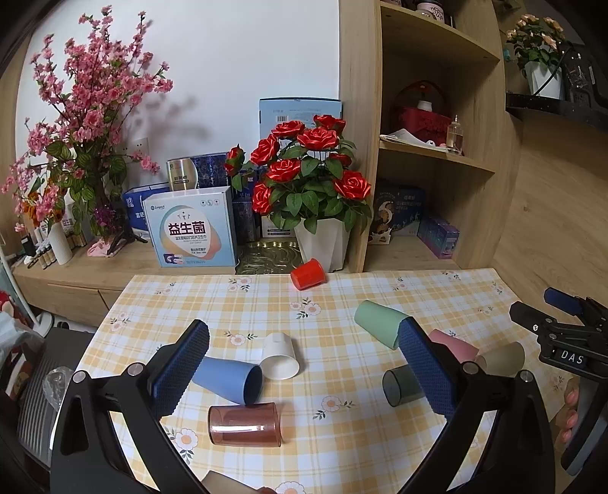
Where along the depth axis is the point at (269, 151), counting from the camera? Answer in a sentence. The point at (269, 151) has a depth from the camera of 451 millimeters.
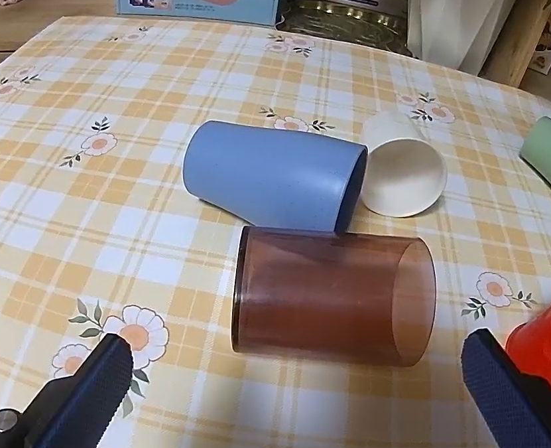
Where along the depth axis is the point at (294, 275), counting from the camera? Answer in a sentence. The point at (294, 275) has a depth from the camera of 176 millimeters.
